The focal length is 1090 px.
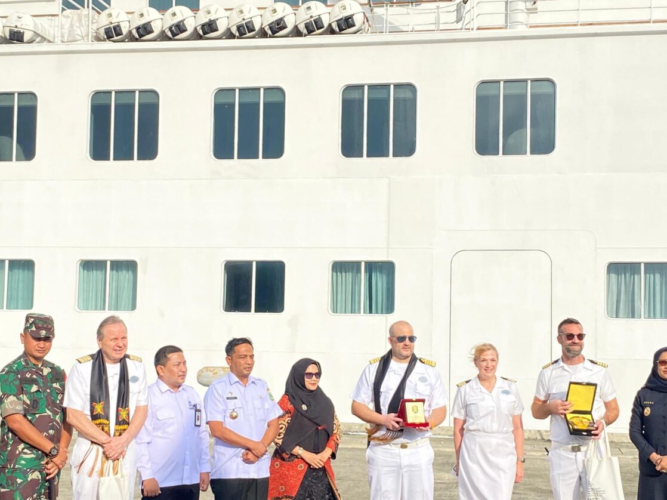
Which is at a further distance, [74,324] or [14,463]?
[74,324]

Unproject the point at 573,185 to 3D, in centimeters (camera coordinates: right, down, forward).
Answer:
(321, -86, 1460)

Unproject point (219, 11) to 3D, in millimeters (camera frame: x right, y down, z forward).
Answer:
(-1668, -3466, 15920)

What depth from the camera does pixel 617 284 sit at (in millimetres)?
14346

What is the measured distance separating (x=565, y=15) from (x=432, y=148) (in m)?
3.33

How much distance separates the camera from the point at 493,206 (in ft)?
48.5

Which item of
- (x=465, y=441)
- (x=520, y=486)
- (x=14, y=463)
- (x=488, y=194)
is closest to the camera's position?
(x=14, y=463)

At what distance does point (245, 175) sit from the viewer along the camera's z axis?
1551 centimetres

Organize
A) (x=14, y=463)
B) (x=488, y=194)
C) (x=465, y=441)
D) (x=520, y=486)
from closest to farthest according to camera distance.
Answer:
(x=14, y=463), (x=465, y=441), (x=520, y=486), (x=488, y=194)

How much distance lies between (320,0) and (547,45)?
168 inches

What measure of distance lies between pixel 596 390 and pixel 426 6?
10920 mm

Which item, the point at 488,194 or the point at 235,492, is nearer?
the point at 235,492

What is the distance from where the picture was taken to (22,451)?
20.7ft

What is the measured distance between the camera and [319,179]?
50.2ft

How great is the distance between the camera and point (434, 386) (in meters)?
7.40

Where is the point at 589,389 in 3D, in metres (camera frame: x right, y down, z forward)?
(1.69, 0.93, 7.20)

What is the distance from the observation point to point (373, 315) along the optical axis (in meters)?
14.9

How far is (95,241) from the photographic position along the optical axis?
1580cm

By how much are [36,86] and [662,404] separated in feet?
39.0

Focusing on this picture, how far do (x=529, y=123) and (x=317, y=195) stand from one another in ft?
10.1

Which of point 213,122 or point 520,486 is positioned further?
point 213,122

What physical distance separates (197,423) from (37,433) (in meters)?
1.06

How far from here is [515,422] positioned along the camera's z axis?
7443 mm
